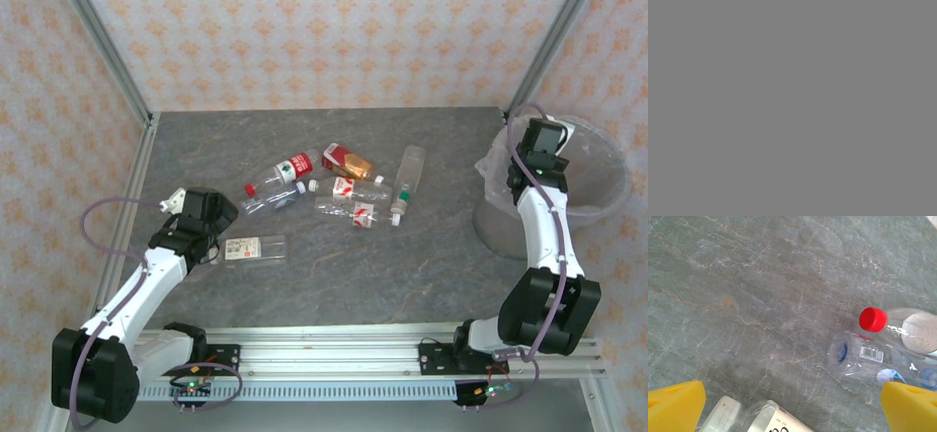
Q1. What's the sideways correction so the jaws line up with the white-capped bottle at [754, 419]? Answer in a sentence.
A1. I'd say 1.3 inches left.

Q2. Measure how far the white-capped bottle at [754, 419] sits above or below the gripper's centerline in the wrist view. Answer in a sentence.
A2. Move 2.8 inches down.

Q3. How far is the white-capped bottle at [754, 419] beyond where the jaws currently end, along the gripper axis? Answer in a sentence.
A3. That'd be 1.4 inches.

